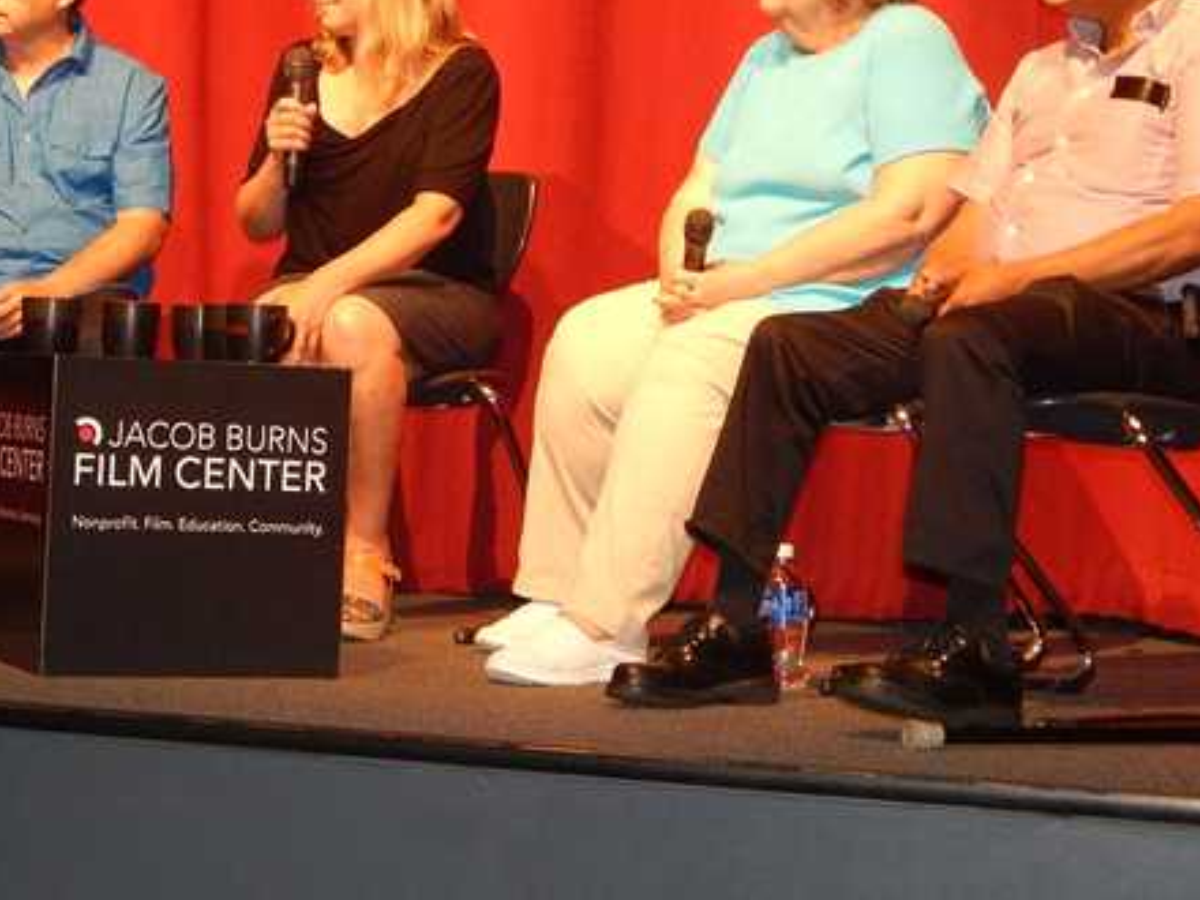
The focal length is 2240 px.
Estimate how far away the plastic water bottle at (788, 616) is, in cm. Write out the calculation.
Edges: (787, 541), (787, 691)
Actual span ≈ 24.2 cm
Span in the image = 691 − 541 = 150 px
Distance = focal length × actual span ÷ span in the image = 2240 × 24.2 ÷ 150 = 361.4 cm
